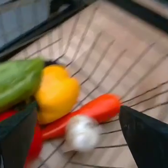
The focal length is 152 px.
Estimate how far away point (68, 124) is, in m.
0.217
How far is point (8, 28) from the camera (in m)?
0.355
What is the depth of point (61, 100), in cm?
21.0
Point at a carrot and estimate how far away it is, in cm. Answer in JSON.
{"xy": [94, 109], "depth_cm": 23.8}
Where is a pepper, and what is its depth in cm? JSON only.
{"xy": [57, 92], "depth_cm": 21.0}
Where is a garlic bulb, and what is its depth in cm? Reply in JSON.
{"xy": [82, 133], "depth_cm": 19.6}
